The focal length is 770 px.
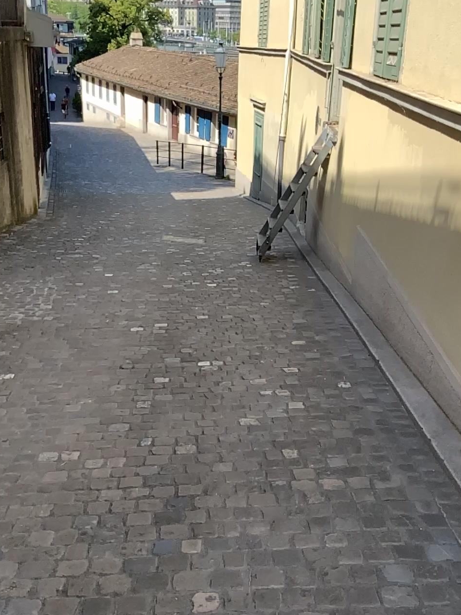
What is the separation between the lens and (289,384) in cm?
430

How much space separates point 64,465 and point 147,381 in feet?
3.70

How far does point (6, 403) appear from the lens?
406 cm

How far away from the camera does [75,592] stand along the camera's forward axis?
7.80ft

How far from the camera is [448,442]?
3.40 m

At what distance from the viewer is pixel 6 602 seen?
2.34 metres

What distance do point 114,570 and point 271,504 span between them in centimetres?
69

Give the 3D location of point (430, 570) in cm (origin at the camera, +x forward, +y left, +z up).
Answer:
(244, -64, -84)

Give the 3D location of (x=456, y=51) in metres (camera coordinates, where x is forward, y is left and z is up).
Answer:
(3.63, -1.05, 1.19)

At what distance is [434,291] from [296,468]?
1.35 metres

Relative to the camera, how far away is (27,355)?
4.85 m

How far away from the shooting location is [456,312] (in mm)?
3611

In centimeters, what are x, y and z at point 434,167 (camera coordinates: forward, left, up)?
(405, -106, 73)

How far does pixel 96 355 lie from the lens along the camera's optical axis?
4.85m

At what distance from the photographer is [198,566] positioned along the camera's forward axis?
8.19 feet
